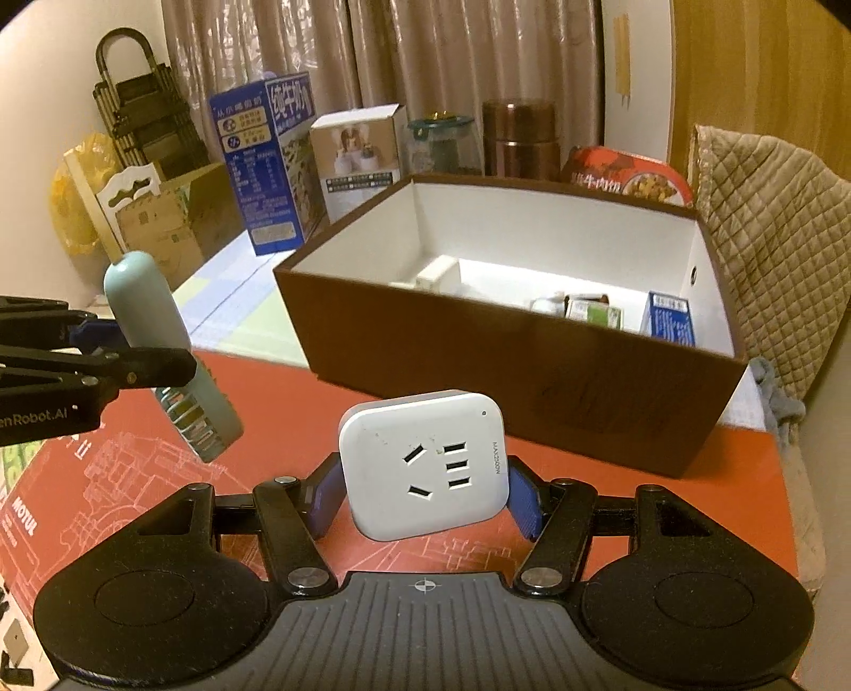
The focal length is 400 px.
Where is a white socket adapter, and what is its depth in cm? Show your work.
Position in the image: (424, 461)
Opposite edges: (344, 477), (505, 451)
Apparent size = sqrt((505 - 344)^2 + (477 - 451)^2) = 163 px
Physical size: about 4.9 cm
Depth = focal length * physical size / apparent size = 400 * 4.9 / 163 = 12.0 cm
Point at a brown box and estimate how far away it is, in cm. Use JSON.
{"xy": [631, 399], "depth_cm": 21.8}
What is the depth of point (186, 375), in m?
0.15
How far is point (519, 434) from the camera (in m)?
0.29
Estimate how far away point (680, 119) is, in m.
0.43
